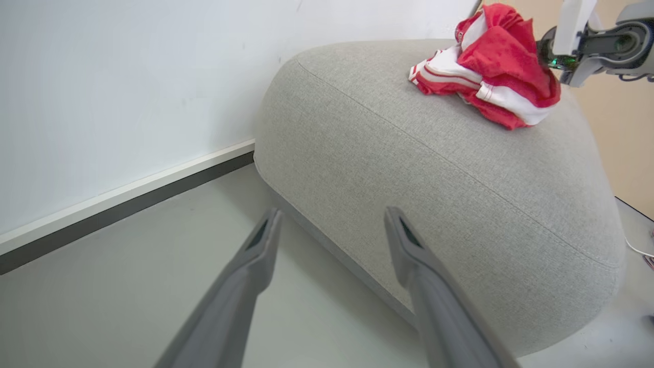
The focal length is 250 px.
Find the depth of the grey seat at (434, 168). In centimetres, please. Digits only.
29.7
Depth to the point at (209, 128), please. In centimetres, please. Digits only.
50.8
What's the range from the camera to the point at (259, 160)? In centimetres, please. Digits only.
47.5
Which object, the point at (237, 210) or the point at (526, 227), has more distance to the camera?
point at (237, 210)
Who's closer to the camera, the point at (319, 341) or the point at (486, 55)?
point at (486, 55)
Estimate depth: the point at (507, 69). In centimetres, please. Digits only.
28.7
Distance of the grey seat at (434, 168) relative to the point at (526, 227)? In centimetres, please. Digits only.
11.6
